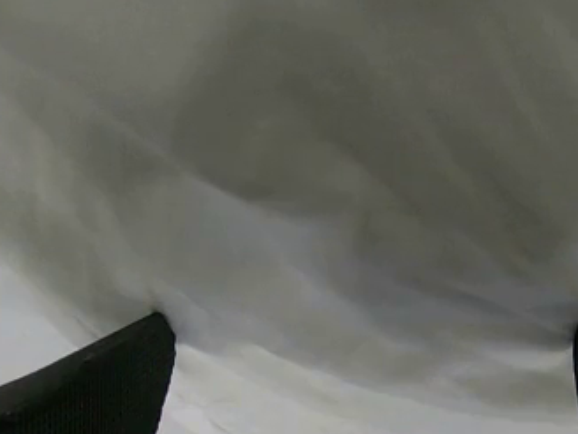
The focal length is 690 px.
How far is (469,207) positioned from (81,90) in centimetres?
6.2

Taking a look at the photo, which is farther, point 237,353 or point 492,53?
point 237,353

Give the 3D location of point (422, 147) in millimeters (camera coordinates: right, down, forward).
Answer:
(21, -11, 105)

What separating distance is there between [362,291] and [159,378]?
0.045 m

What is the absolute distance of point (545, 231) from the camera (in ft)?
0.379

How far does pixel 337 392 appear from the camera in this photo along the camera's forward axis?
6.59 inches

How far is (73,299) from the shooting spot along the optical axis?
149mm

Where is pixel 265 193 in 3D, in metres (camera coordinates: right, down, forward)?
(-0.004, -0.004, 0.118)

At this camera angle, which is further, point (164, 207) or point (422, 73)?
point (164, 207)

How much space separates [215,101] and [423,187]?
35 mm

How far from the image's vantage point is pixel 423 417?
173 mm

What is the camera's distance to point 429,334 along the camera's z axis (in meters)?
0.144

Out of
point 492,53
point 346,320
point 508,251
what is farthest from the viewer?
point 346,320

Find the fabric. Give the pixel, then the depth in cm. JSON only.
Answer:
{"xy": [397, 133], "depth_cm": 10.4}

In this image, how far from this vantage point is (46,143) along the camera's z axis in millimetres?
116

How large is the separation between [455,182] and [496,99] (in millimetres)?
18

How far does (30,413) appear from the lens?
9.7cm

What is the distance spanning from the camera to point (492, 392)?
0.160 metres
